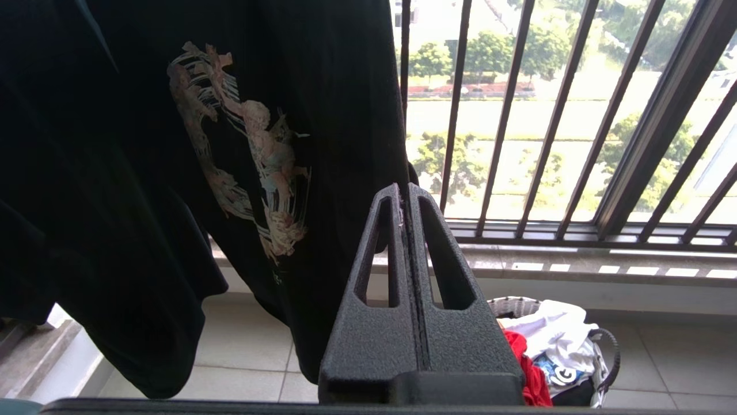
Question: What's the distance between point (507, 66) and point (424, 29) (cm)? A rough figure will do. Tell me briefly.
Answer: Measured point to point, point (507, 66) and point (424, 29) are 21 centimeters apart.

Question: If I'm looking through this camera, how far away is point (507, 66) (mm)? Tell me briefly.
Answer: From where the picture was taken, point (507, 66) is about 852 millimeters away.

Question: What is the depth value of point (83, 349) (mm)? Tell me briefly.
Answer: Point (83, 349) has a depth from the camera of 1151 millimeters.

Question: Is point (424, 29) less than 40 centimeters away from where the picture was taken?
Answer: Nope.

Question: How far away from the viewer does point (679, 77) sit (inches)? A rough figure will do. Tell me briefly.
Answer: The distance from the camera to point (679, 77) is 33 inches.

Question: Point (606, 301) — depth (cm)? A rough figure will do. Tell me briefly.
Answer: Measured from the camera, point (606, 301) is 121 centimeters away.

